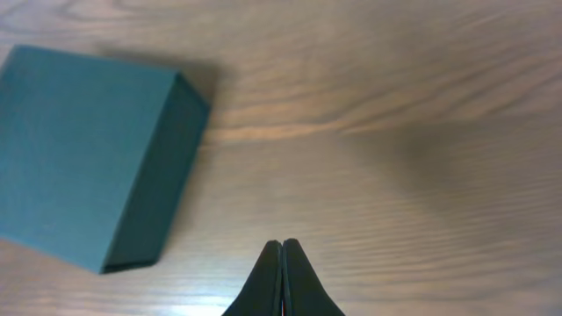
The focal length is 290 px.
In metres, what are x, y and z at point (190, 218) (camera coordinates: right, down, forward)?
(-0.093, 0.066, 0.304)

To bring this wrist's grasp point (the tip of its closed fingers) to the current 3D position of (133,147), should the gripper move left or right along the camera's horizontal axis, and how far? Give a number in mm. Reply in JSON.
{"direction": "left", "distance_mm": 124}

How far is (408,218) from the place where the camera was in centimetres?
27.1

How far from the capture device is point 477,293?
0.245m

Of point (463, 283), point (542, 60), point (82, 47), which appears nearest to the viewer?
point (463, 283)

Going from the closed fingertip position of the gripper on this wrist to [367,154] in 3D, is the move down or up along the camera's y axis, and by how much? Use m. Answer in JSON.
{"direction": "up", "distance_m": 0.037}

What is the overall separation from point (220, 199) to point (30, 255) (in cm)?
23.1

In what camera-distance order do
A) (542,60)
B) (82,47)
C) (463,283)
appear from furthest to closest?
1. (82,47)
2. (542,60)
3. (463,283)

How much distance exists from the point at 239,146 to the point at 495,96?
0.893 feet

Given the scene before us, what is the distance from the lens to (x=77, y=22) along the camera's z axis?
0.412 metres

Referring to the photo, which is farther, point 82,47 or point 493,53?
point 82,47

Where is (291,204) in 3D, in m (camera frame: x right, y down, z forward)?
(0.013, 0.049, 0.291)

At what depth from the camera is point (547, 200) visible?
25.6 centimetres

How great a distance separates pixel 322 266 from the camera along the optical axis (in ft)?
0.889

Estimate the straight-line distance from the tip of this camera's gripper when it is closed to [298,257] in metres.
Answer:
0.017

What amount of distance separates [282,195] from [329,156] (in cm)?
6.4

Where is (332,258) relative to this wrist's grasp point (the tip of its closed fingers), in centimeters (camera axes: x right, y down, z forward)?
(5.2, 6.3, 17.7)

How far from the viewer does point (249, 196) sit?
0.301 meters

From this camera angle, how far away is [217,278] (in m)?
0.283

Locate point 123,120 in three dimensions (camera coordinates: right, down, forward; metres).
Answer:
(-0.137, -0.032, 0.251)

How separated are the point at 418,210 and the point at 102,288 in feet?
1.093

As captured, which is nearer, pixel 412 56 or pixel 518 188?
pixel 518 188

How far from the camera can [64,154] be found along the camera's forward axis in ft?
0.827

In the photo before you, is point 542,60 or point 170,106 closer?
point 170,106

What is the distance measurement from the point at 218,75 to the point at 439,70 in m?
0.251

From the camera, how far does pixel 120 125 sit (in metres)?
0.251

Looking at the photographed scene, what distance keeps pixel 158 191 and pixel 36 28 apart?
1.198 feet
